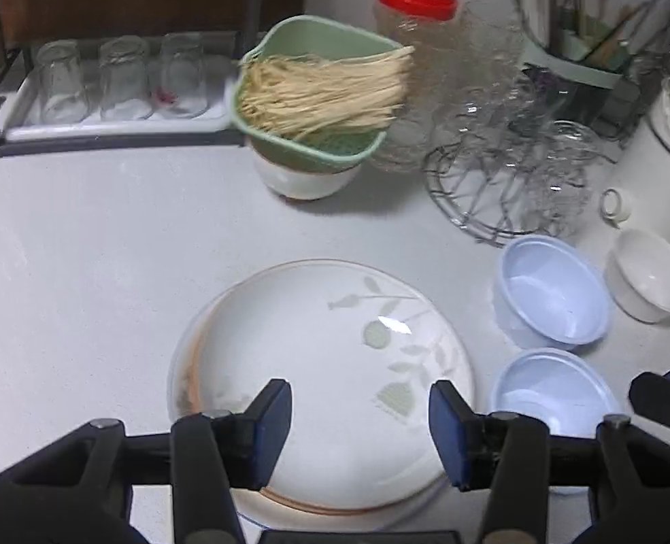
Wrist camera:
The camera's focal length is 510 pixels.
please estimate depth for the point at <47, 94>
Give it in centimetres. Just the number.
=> 47.5
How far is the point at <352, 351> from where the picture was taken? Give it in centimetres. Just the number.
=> 37.7
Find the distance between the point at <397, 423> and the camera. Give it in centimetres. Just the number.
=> 34.7
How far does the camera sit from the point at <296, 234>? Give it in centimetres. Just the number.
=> 45.7
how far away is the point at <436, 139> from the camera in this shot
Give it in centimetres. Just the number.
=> 52.9
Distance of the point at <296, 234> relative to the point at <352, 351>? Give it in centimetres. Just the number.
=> 13.1
